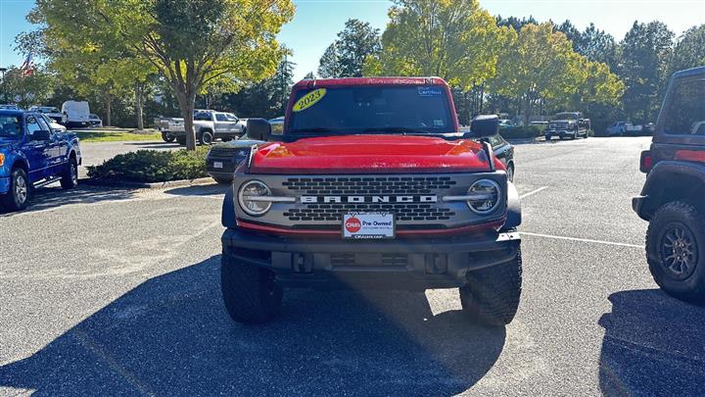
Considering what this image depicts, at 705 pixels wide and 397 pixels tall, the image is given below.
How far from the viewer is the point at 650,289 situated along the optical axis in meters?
4.98

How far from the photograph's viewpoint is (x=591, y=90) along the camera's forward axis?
61656 millimetres

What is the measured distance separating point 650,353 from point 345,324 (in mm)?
2138

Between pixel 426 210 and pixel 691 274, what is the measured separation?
2.73m

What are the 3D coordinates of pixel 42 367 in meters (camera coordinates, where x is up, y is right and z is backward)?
(-1.08, -1.99, -3.40)

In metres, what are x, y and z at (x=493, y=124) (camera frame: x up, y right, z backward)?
(0.63, 1.21, -4.58)

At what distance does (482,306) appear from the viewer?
3828mm

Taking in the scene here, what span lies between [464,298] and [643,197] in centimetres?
240

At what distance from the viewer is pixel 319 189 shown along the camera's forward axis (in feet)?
11.2

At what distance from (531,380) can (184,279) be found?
11.2ft

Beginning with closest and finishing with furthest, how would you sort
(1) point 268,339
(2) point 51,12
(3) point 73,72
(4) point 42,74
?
(1) point 268,339 → (2) point 51,12 → (3) point 73,72 → (4) point 42,74

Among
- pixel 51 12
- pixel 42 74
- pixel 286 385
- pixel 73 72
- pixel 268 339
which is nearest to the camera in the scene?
pixel 286 385

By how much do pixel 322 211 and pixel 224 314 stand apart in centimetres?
150

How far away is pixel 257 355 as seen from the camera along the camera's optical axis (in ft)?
11.7

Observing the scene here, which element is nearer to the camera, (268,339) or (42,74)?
(268,339)

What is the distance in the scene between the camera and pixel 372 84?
16.4 ft

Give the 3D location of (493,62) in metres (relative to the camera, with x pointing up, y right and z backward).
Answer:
(8.72, 9.01, -33.97)

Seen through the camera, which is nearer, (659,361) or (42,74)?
(659,361)

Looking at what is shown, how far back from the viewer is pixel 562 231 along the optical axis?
7484mm

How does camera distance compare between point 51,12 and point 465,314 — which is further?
point 51,12

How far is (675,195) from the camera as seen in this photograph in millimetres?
5012

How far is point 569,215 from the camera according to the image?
8.84 metres

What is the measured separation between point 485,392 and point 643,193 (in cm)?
319
